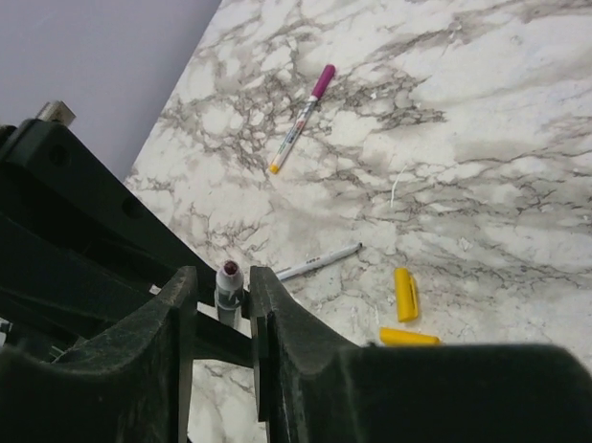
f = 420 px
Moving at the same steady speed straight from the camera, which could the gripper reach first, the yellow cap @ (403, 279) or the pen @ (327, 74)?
the yellow cap

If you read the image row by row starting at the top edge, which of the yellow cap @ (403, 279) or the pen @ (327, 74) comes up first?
the pen

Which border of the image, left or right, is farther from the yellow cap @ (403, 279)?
left

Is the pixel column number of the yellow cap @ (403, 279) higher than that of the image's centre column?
yes

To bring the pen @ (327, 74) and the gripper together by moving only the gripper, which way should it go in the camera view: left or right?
right

